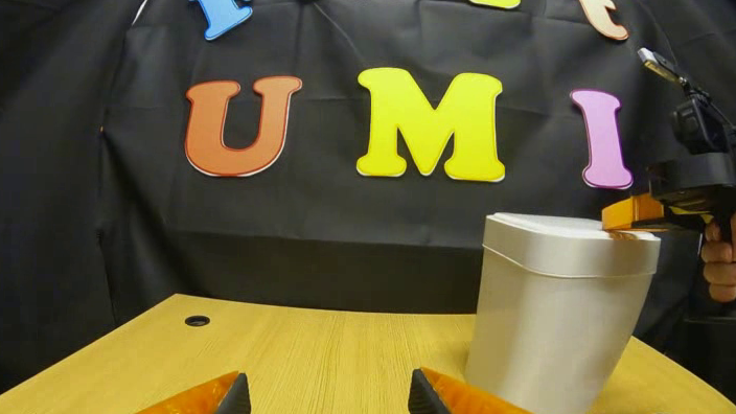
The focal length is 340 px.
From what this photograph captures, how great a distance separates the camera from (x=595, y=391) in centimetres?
28.4

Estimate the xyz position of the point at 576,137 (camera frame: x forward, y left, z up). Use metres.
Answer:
(0.684, -0.508, 0.203)

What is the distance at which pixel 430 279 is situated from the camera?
692 millimetres

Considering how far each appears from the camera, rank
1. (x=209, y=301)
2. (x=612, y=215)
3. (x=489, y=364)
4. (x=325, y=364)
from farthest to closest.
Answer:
(x=209, y=301)
(x=325, y=364)
(x=489, y=364)
(x=612, y=215)

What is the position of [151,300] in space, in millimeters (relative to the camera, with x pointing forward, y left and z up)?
(655, 523, -248)

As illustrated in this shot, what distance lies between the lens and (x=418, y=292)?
69.3 cm

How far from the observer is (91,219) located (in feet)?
1.937

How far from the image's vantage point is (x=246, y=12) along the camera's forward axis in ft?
2.276

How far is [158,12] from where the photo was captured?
0.650m

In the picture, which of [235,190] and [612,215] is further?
[235,190]

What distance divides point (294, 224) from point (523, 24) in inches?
33.75

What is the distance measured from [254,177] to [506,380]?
0.627m

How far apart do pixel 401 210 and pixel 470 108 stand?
315mm

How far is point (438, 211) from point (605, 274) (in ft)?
1.464

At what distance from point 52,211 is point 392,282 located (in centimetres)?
77.3

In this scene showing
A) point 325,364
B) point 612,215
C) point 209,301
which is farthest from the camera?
point 209,301

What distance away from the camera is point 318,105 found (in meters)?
0.707

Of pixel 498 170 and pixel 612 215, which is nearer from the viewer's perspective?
pixel 612 215

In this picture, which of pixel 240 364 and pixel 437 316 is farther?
pixel 437 316

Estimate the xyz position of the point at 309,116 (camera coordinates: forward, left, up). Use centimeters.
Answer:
(70.4, 12.3, 22.8)

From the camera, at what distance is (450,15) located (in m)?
0.721

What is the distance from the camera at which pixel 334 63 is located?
27.95 inches

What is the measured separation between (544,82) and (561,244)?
642mm
